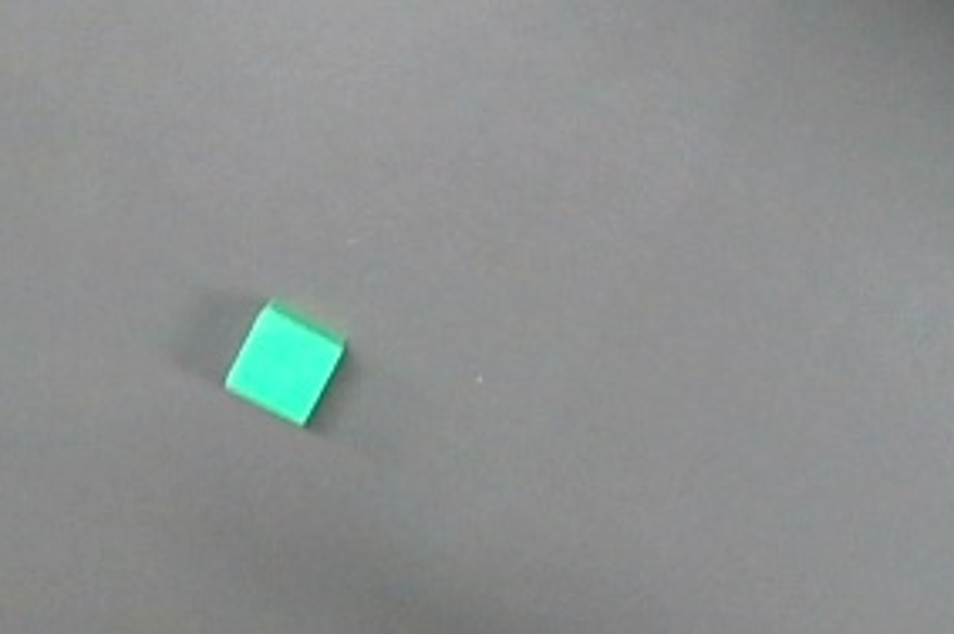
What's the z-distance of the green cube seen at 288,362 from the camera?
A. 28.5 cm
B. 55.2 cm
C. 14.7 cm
B

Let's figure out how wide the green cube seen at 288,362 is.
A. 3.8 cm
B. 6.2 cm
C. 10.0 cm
A

